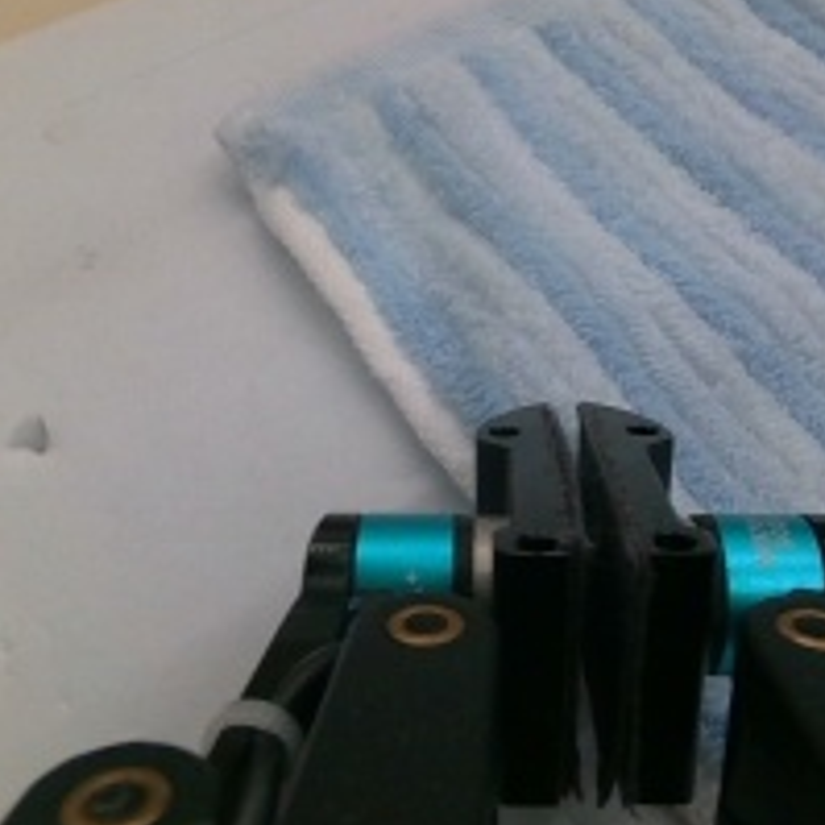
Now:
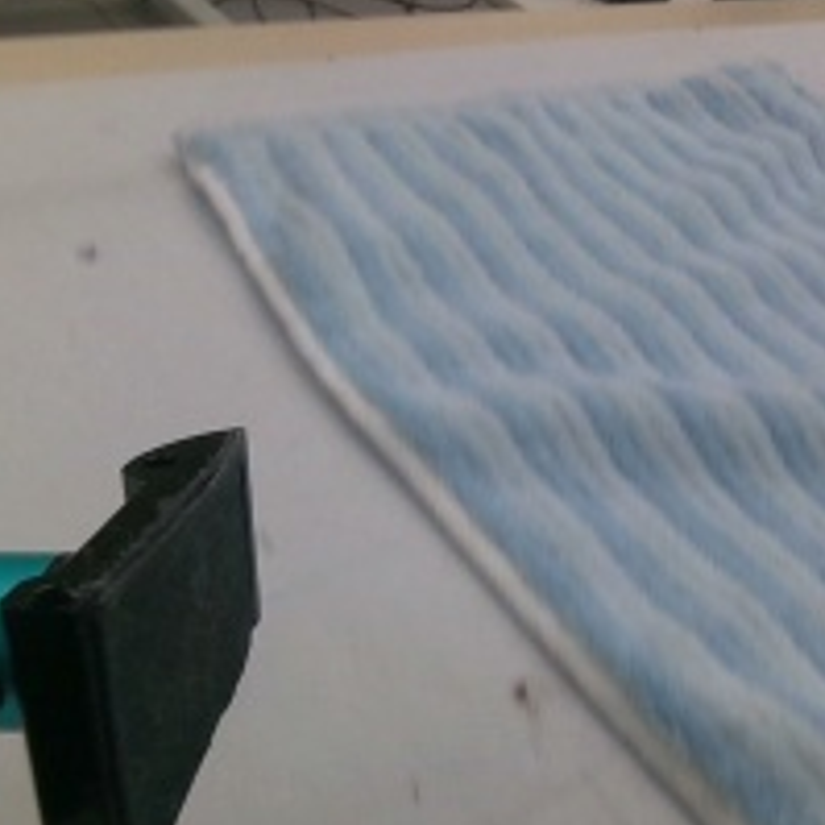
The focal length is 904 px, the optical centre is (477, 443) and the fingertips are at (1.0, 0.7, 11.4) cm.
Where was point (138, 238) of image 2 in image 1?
[140, 389]
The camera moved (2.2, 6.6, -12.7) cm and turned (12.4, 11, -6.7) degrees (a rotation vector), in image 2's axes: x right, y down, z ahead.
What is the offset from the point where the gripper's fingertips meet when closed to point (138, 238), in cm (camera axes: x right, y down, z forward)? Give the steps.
Match in image 1: (140, 389)
Lens distortion: small
With the camera's turn undone = (140, 389) rotated by (-12.4, -11, 6.7) degrees = (-81, 536)
Shift in y = 536 - 238 = 298 px
Pixels from centre = 536 - 443 = 93 px
Depth = (focal length * move down - pixels from centre * move ahead) / shift = (904 * 6.6 - 93 * (-12.7)) / 298 = (5966.4 - (-1181.1)) / 298 = 7147.5 / 298 = 24.0 cm
Right of the camera = (x - centre x) * depth / focal length = (138 - 477) * 24.0 / 904 = -9.0 cm
Down from the camera = (y - centre y) * depth / focal length = (238 - 443) * 24.0 / 904 = -5.4 cm
From the fingertips = (right, down, depth) - fingertips = (-9.0, -5.4, 24.0) - (1.0, 0.7, 11.4) = (-10.0, -6.1, 12.6) cm
Between the fingers? no
